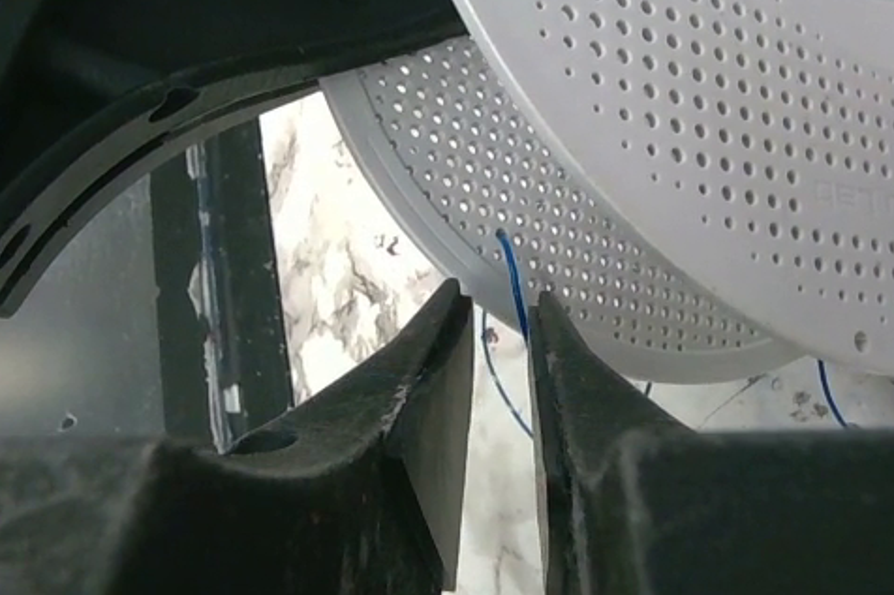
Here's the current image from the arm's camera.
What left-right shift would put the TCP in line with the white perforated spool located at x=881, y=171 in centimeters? right: 6.8 centimeters
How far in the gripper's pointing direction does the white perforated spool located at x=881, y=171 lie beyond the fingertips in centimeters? 0.6 centimeters
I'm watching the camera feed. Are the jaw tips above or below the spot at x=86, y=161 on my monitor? below
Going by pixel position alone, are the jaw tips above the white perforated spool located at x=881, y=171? no
